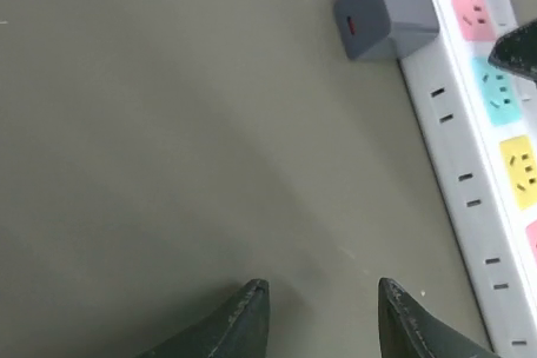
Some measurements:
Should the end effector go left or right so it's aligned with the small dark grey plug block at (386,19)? right
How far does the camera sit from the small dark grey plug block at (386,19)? 7.2 in
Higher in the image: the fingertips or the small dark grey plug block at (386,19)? the small dark grey plug block at (386,19)
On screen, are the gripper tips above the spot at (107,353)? yes
